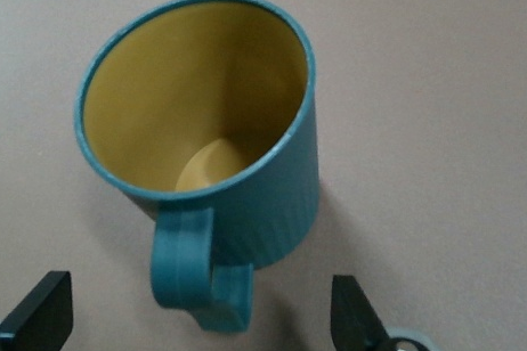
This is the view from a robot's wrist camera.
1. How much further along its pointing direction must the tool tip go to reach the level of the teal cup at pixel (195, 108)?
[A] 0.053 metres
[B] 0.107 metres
[A] 0.053 metres
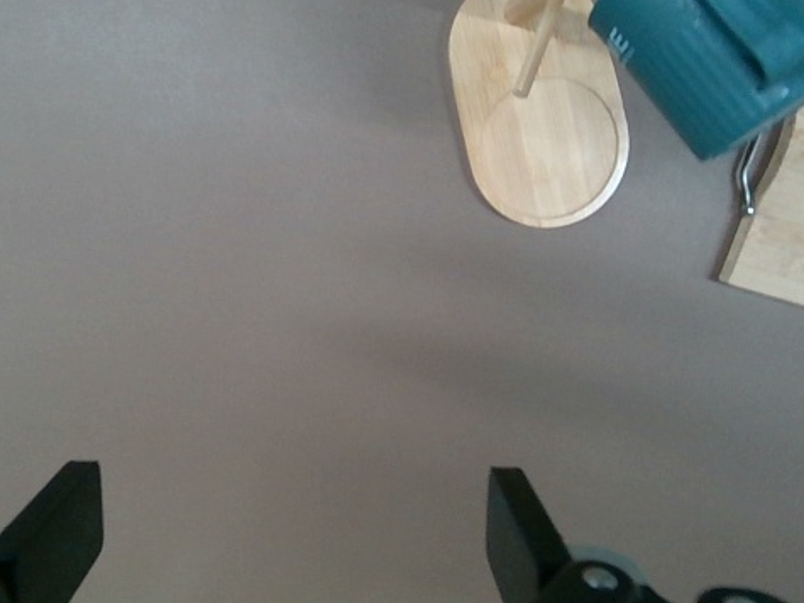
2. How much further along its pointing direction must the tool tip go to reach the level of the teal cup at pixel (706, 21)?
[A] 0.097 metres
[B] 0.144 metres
[B] 0.144 metres
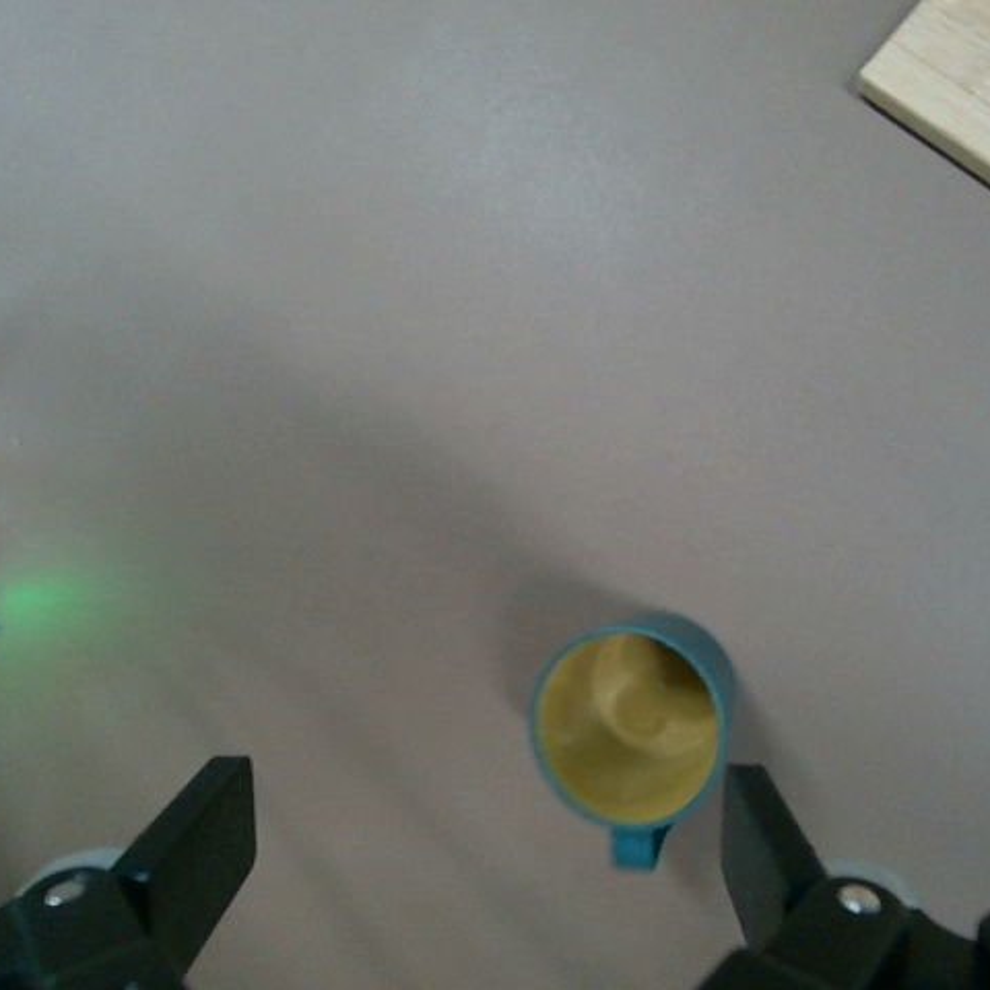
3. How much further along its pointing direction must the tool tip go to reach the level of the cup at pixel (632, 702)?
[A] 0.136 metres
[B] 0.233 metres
[B] 0.233 metres
